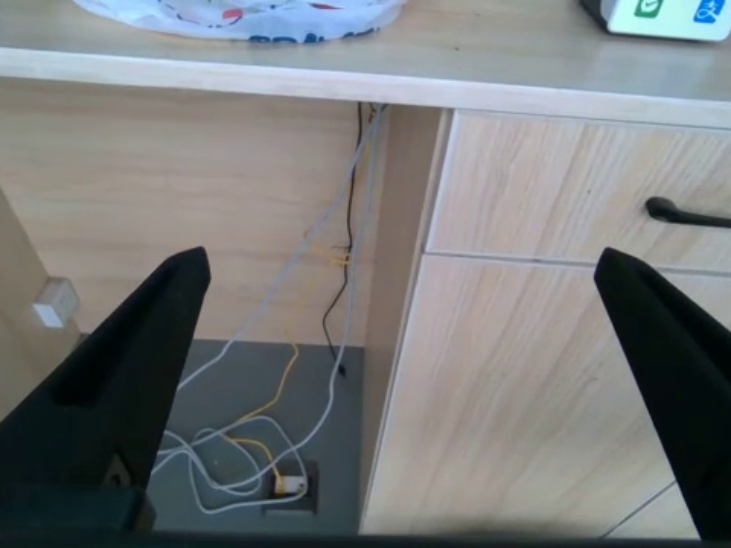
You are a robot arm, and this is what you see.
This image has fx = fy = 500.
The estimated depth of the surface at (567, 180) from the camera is 16 inches.
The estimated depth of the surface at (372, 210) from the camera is 41 inches.
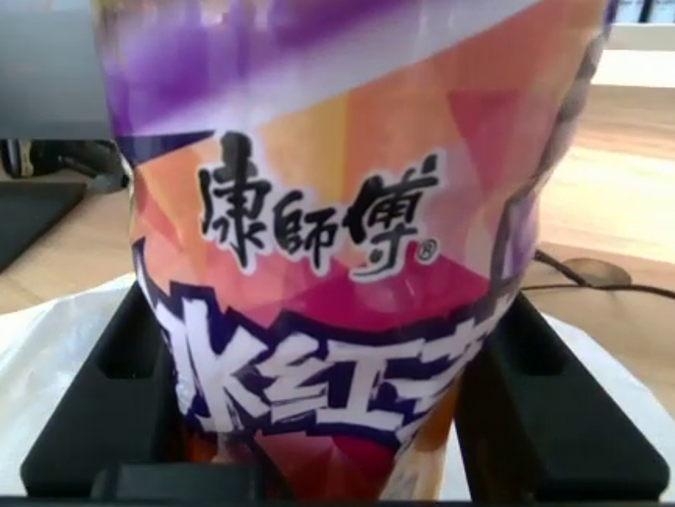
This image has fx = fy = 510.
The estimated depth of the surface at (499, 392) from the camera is 3 inches.
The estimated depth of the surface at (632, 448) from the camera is 3 inches.
